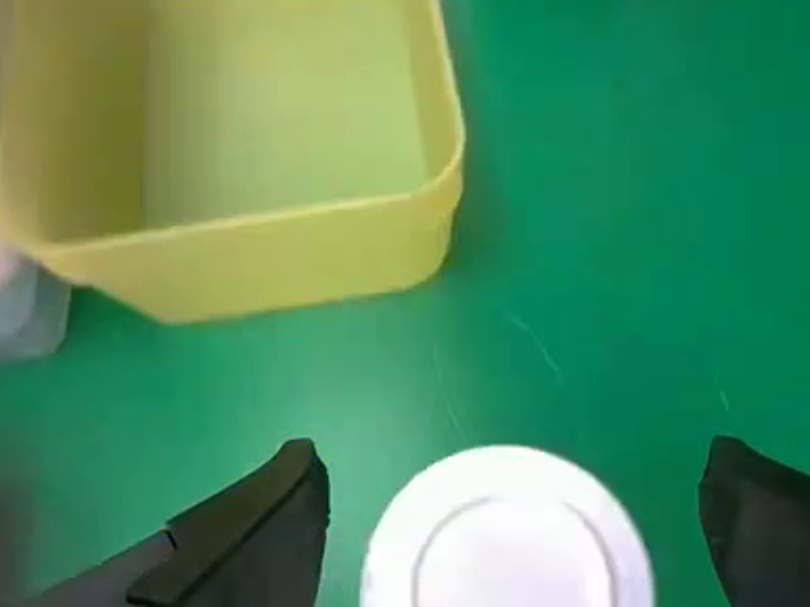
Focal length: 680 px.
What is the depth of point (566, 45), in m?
0.268
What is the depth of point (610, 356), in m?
0.222
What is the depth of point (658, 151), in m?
0.249
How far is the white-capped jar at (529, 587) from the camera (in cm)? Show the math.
Actual span: about 4.1 cm
Opposite edges: (361, 587), (654, 587)
Span in pixels = 654 - 361 = 293 px
Distance = focal length * actual span / span in pixels = 680 * 4.1 / 293 = 9.5 cm
